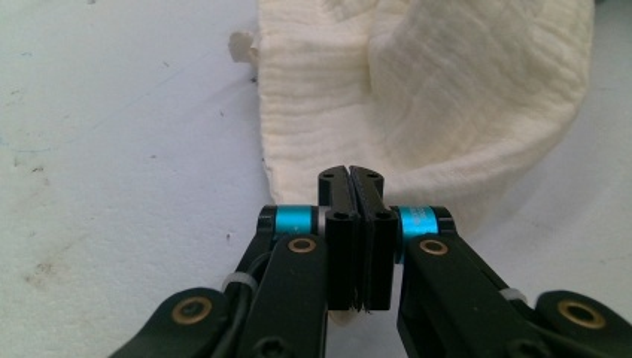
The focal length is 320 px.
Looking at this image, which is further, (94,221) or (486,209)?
(94,221)

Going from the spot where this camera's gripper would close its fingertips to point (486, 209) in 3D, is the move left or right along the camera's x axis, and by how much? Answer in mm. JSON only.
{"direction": "right", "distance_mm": 51}

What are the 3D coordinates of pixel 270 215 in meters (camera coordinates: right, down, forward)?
(-0.012, 0.010, 0.085)

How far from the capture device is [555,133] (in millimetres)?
114

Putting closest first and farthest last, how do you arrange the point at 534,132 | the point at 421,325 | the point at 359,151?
the point at 421,325 → the point at 534,132 → the point at 359,151

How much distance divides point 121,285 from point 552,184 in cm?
18.0

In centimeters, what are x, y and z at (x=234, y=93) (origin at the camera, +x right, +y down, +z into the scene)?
(-4.4, -4.6, 17.4)

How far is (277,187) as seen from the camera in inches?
5.06

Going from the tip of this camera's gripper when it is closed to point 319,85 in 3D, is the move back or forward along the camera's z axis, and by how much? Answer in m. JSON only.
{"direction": "forward", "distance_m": 0.050}

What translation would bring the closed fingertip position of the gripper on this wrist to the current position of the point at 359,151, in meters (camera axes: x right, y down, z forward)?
(0.009, -0.019, 0.027)

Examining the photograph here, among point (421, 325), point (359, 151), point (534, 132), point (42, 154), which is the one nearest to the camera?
point (421, 325)

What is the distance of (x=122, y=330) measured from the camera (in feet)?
0.385

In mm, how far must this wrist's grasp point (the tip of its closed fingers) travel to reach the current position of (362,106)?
63

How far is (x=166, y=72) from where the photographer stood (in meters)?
0.186

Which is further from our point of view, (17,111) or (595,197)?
(17,111)

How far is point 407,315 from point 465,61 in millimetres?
97

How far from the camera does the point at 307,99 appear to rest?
0.531ft

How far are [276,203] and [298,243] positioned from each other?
0.052 metres

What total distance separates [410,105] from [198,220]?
102mm

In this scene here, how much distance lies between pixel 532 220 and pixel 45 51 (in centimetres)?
28.7

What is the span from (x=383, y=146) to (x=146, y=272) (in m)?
0.110

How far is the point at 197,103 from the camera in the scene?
17.2 centimetres

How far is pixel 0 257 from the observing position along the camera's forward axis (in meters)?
0.135

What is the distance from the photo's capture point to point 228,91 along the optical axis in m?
0.175

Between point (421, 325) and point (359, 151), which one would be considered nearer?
point (421, 325)

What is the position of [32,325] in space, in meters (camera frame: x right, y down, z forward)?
(-0.106, 0.055, 0.120)

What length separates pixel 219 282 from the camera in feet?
0.406
